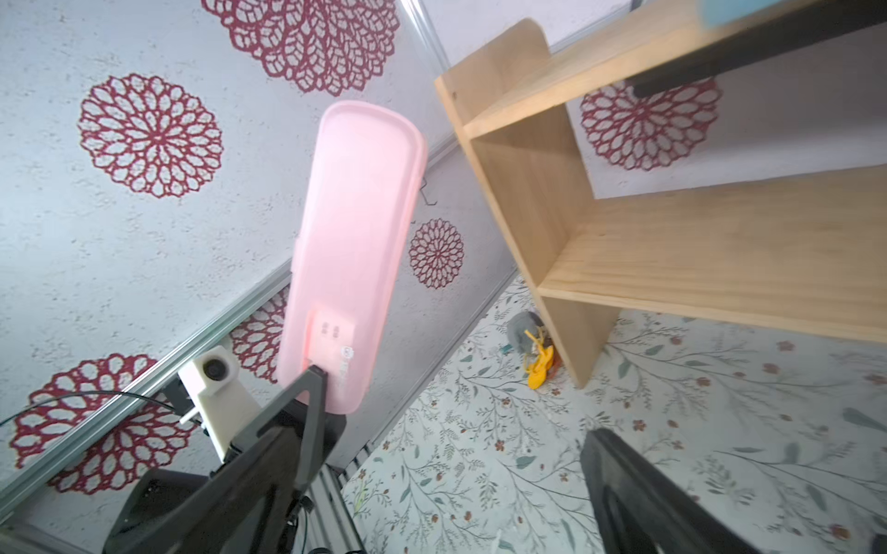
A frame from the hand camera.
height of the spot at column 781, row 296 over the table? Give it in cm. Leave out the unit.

21.5

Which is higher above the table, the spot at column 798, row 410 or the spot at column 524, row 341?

spot at column 524, row 341

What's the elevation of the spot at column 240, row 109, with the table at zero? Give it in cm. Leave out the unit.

61.4

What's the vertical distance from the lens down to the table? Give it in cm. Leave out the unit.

47.4

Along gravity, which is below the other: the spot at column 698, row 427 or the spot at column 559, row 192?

spot at column 698, row 427

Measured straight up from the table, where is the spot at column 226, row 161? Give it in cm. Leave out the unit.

56.1

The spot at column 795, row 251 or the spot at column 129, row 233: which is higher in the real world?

spot at column 129, row 233

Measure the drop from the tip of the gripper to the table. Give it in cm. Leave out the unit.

39.5

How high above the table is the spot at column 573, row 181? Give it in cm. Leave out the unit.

27.3

